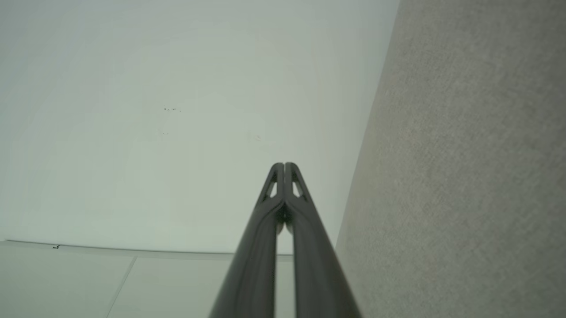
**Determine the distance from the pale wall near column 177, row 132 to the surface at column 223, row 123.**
15.3 cm

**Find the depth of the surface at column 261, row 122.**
63.3 cm

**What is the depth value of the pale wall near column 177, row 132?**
66.4 cm

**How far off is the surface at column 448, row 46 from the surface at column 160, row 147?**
74.7 cm

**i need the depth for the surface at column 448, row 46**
18.7 cm

